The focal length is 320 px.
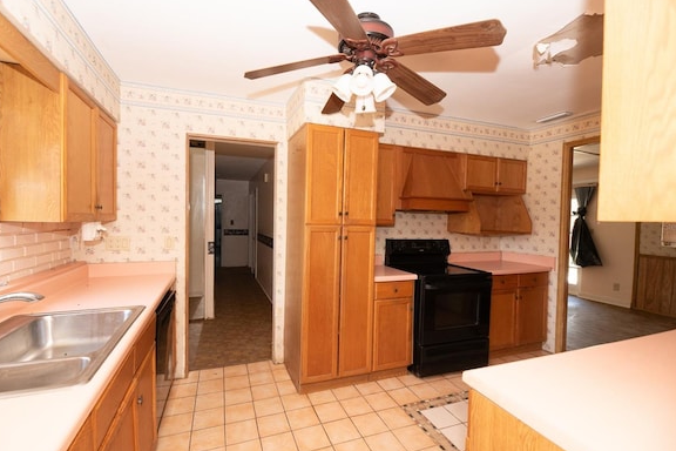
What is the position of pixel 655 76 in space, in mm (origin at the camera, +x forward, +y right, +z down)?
(580, 563, -264)

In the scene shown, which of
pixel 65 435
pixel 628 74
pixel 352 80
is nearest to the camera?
pixel 628 74

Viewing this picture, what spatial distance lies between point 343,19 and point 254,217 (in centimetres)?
673

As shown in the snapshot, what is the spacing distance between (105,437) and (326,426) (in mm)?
1489

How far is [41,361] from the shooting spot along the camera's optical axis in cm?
106

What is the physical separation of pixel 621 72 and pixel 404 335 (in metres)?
2.51

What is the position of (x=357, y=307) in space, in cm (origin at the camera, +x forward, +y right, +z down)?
(263, 16, 68)

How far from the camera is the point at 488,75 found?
2.39 metres

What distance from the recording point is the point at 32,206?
57.9 inches

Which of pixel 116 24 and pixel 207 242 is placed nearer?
pixel 116 24

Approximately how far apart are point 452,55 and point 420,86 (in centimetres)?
60

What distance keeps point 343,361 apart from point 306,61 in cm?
221

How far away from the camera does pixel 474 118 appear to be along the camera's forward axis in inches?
136

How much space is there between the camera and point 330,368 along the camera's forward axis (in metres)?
2.57

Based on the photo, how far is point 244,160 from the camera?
212 inches

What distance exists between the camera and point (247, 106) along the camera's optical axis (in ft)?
9.34

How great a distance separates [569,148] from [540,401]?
3.40 meters

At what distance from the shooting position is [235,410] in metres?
2.29

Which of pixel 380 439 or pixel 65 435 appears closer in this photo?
pixel 65 435

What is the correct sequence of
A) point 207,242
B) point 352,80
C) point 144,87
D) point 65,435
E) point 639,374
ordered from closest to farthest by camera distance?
point 65,435
point 639,374
point 352,80
point 144,87
point 207,242

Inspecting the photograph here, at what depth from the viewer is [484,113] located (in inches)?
129

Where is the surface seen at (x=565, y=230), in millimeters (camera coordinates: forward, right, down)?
(3374, 2363, 57)

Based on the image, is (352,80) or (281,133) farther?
(281,133)
